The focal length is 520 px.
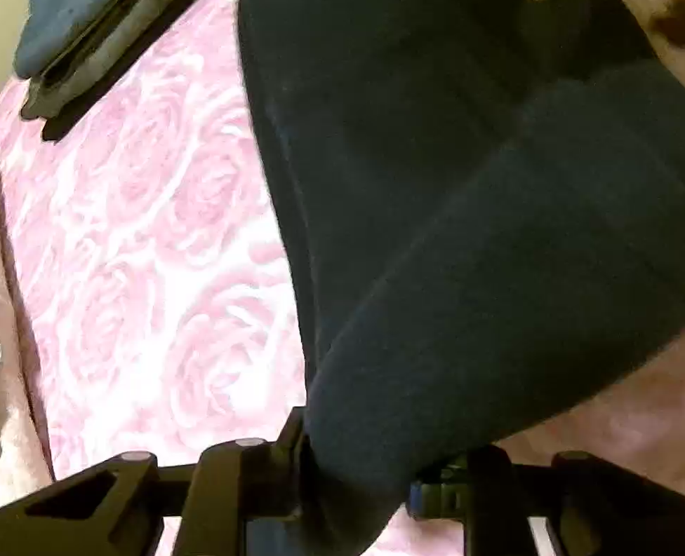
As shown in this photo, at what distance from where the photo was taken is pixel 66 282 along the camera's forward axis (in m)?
0.486

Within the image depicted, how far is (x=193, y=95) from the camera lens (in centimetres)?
43.3

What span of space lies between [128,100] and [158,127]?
0.309 ft

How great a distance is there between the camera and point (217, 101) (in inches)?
16.00

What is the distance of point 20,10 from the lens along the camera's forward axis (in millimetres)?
1091

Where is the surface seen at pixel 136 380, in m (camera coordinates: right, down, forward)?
(-0.161, 0.079, 0.380)

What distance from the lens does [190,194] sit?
0.395 meters

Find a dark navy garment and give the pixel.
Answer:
(436, 141)

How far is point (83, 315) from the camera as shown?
0.448m

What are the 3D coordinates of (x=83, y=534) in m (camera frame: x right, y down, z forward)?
(-0.037, 0.036, 0.061)

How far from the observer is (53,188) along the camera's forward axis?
0.569 m

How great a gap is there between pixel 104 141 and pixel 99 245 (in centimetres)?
13.1

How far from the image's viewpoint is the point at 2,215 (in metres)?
0.669

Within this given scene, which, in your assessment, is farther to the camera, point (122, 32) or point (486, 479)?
point (122, 32)

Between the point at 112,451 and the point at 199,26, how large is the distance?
15.81 inches

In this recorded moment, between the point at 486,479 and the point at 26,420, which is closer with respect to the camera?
the point at 486,479

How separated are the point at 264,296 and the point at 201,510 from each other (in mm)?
253

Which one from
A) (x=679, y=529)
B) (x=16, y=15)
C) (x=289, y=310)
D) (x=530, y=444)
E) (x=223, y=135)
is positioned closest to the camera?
(x=679, y=529)

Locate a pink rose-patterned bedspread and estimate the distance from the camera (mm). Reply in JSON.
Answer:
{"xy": [142, 239], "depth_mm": 419}
